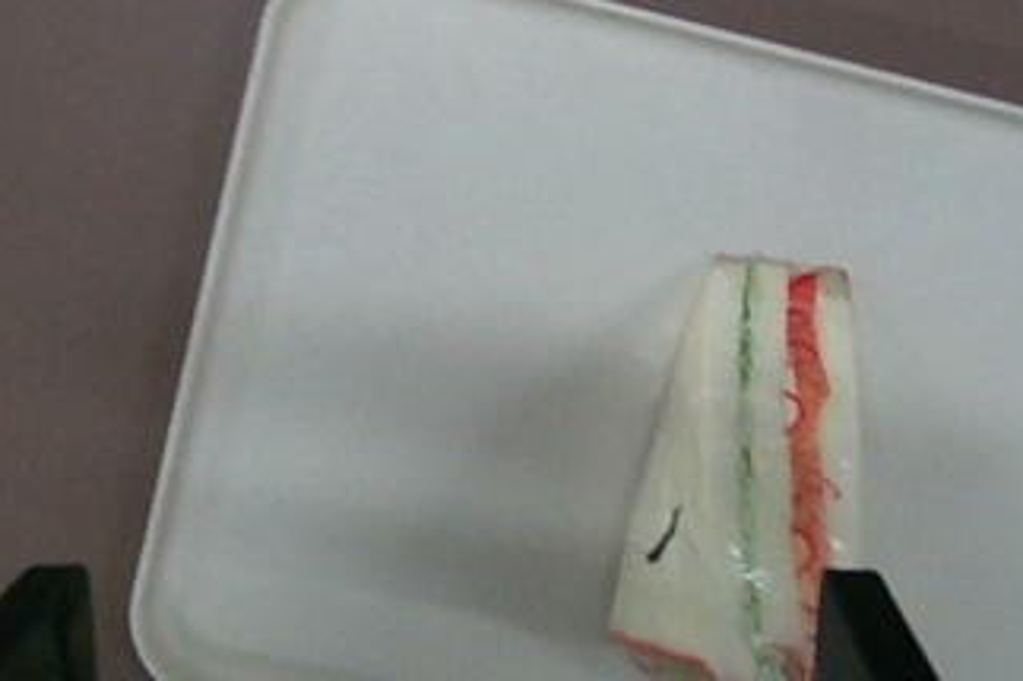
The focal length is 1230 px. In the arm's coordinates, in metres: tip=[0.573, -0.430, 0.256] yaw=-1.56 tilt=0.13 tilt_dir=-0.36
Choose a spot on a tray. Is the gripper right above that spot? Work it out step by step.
Tray: at (425, 334)
Going straight down, the gripper lands at: (482, 308)
Error right in the picture ~ -0.020 m
Error up in the picture ~ -0.008 m
Picture right, in the arm's axes = (cos(yaw), sin(yaw)) = (cos(-1.56), sin(-1.56)) = (0.011, -1.000)
Picture up, in the arm's axes = (-sin(yaw), cos(yaw)) = (1.000, 0.011)
Move = error right * picture right + error up * picture up = -0.020 * (0.011, -1.000) + (-0.008) * (1.000, 0.011) = (-0.008, 0.020) m
Target = tip + move = (0.573, -0.430) + (-0.008, 0.020) = (0.565, -0.410) m
Distance to move = sqrt((-0.008)**2 + 0.020**2) = 0.022 m
Lined up (within 0.02 m)? 0.022 >= 0.02, so no
